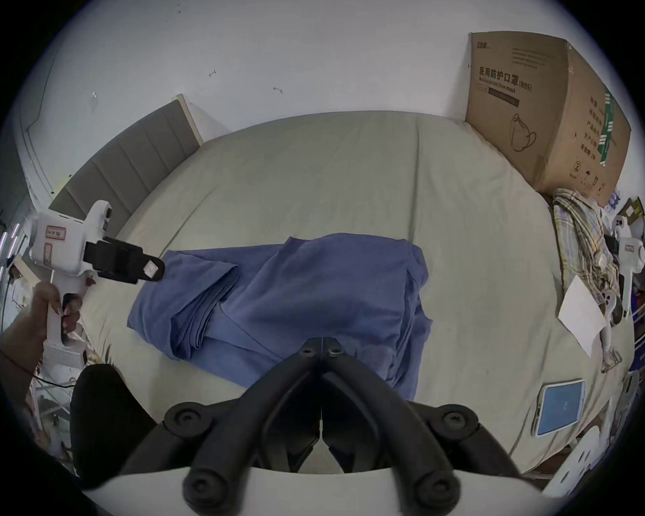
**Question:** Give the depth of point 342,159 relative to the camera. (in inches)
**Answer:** Roughly 16.8 inches

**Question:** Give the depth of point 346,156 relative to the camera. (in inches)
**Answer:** Roughly 17.1 inches

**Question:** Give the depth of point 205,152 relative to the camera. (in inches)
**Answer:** Roughly 29.7 inches

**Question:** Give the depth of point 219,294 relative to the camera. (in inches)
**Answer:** Roughly 9.6 inches

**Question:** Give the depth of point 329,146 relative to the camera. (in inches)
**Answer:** Roughly 19.2 inches

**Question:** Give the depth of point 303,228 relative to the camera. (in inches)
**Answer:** Roughly 12.1 inches

